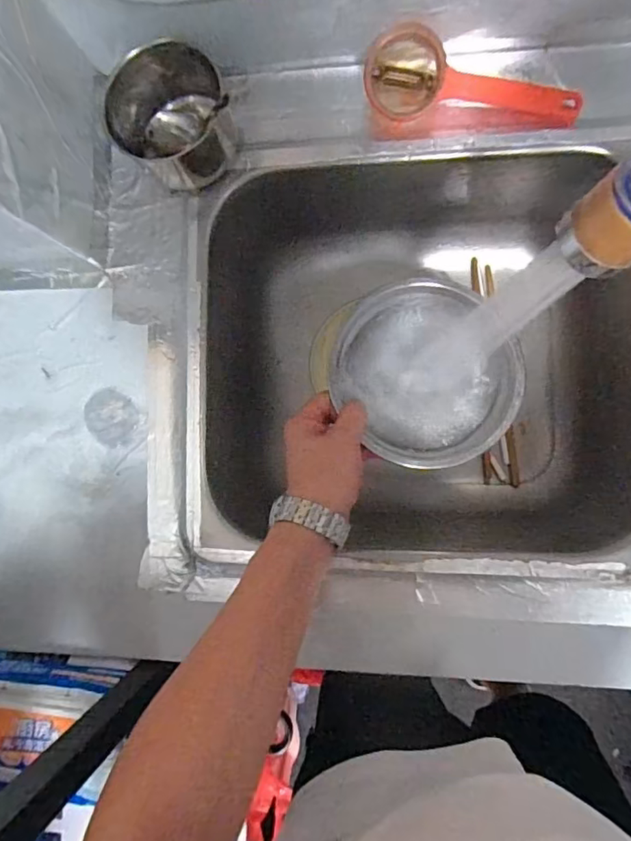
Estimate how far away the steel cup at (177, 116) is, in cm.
47.9
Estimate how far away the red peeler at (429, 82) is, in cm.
45.6
